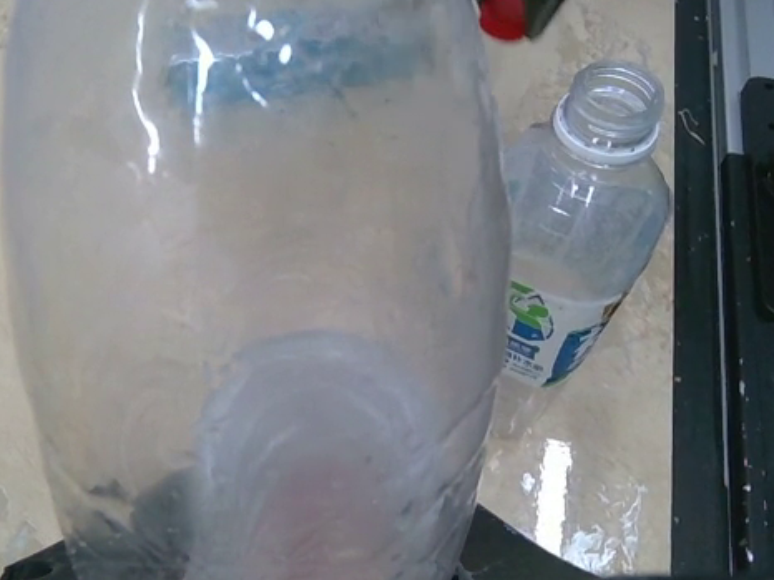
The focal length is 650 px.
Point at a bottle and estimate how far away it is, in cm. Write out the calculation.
Position in the image: (587, 185)
Edges: (512, 248), (651, 253)
Span in pixels = sqrt((651 - 512)^2 + (253 - 248)^2) = 139 px
Real span ≈ 4.6 cm
Depth = focal length * real span / span in pixels = 650 * 4.6 / 139 = 21.5 cm
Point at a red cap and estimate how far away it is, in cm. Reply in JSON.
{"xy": [502, 19], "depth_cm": 36.1}
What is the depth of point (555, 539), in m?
0.313
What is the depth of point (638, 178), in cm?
20.1
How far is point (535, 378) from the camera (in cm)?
27.1
